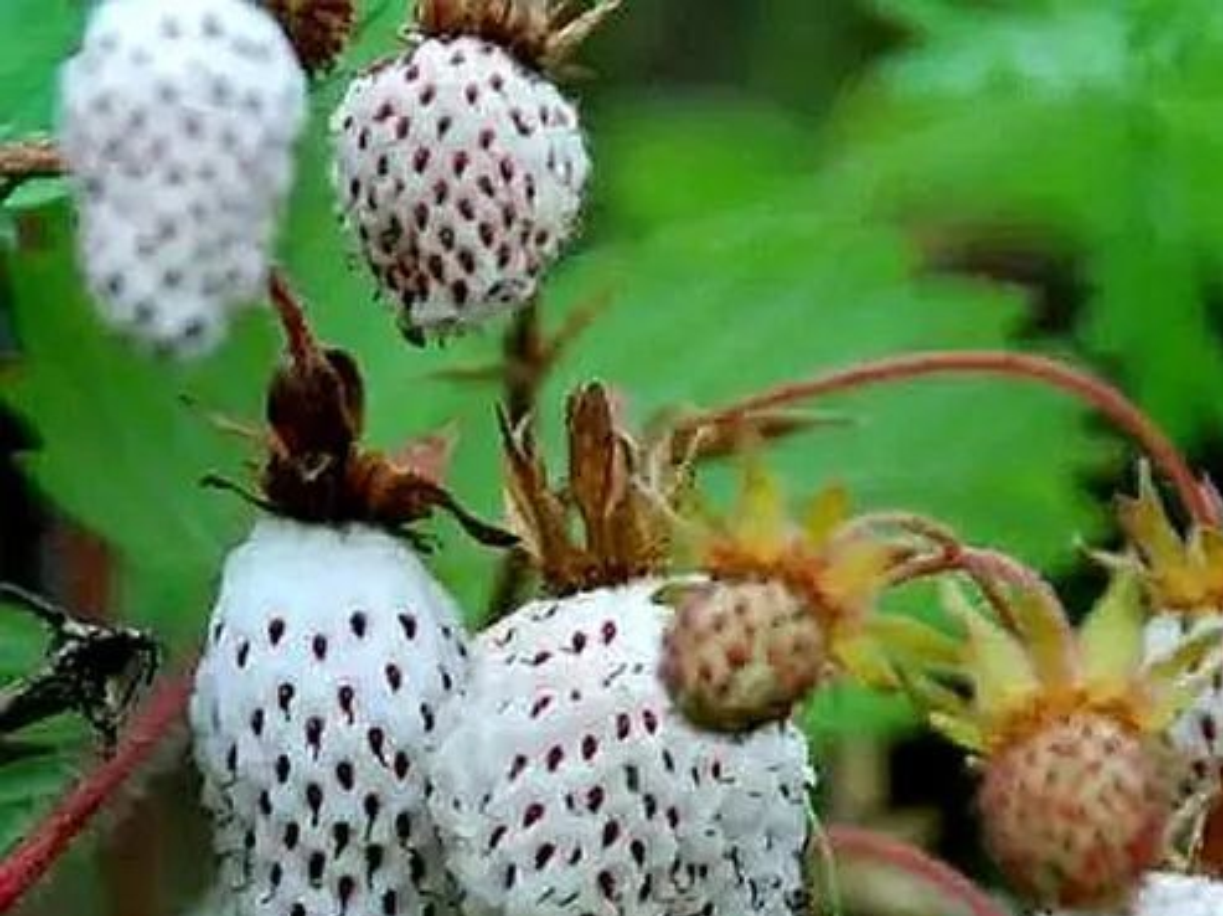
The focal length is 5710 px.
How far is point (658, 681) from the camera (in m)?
0.221
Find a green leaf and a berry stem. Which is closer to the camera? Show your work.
Green leaf: at (1196, 207), depth ≈ 31.8 cm
Berry stem: at (998, 368), depth ≈ 24.9 cm
Compare the depths: 24.9 < 31.8
Closer: berry stem
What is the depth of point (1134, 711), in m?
0.221
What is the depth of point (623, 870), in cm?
22.4
